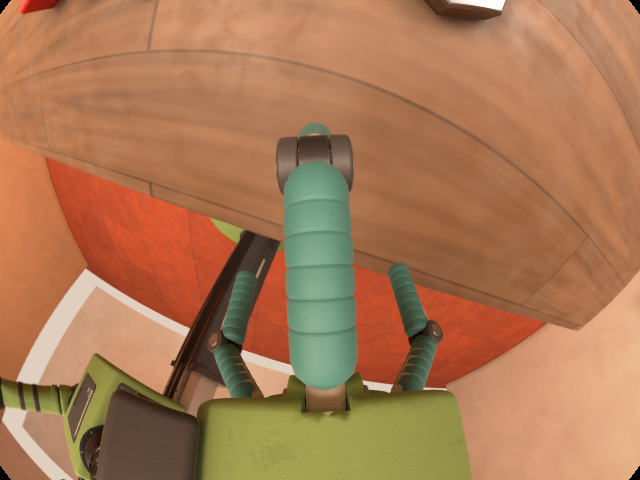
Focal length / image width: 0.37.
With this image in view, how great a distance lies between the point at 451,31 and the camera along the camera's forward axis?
0.093 metres

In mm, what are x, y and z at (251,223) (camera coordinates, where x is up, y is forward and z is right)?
(16, 223, -67)

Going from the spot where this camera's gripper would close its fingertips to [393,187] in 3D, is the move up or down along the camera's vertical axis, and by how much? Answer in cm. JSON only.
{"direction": "up", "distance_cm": 4.1}

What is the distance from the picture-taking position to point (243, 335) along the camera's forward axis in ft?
0.383

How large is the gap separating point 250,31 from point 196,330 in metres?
0.644

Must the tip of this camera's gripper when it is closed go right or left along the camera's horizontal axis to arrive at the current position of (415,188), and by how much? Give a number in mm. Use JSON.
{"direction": "right", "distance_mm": 76}

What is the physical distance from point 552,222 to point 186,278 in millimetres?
2160

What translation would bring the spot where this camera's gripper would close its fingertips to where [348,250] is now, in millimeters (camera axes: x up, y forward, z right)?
(-3, -89, 5)

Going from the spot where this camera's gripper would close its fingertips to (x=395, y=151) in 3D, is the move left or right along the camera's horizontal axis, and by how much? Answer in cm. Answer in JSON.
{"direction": "right", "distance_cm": 5.5}

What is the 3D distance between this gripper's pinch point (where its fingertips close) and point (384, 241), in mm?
99

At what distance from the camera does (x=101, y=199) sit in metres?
1.362

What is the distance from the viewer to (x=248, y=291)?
136 mm

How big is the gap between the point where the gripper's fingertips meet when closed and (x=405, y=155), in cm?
9.2

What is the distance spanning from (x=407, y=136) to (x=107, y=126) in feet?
1.001

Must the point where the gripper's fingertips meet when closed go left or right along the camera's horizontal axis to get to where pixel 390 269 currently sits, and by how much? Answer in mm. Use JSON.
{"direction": "right", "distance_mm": 45}

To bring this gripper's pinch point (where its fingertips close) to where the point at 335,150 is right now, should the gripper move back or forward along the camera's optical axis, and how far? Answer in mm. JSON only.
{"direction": "back", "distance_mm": 87}

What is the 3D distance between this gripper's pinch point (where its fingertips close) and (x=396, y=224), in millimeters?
94

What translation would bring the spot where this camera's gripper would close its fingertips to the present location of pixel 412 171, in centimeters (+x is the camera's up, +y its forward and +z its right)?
(5.2, 3.3, 7.0)

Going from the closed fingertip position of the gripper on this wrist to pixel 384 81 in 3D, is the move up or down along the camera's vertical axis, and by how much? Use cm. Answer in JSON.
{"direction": "up", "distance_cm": 10.4}

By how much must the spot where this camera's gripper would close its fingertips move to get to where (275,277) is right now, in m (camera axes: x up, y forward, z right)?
(-0.251, 1.412, -0.298)
